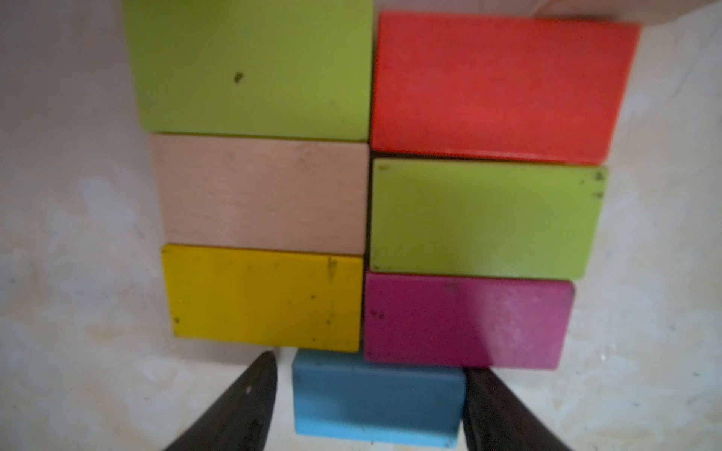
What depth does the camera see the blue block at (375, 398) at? It's roughly 0.084 m from the lens.
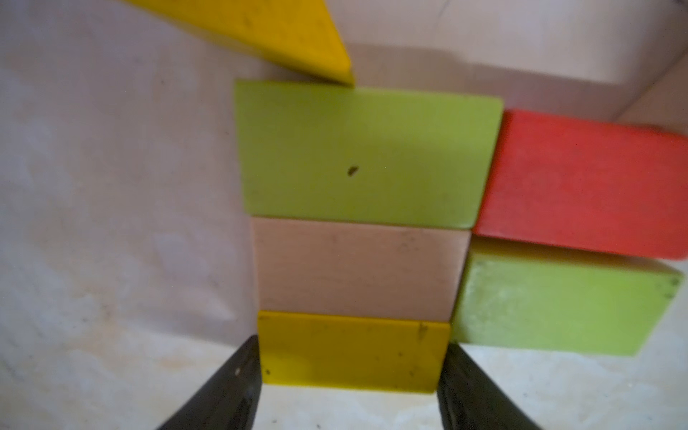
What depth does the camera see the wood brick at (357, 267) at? It's roughly 0.068 m from the lens.
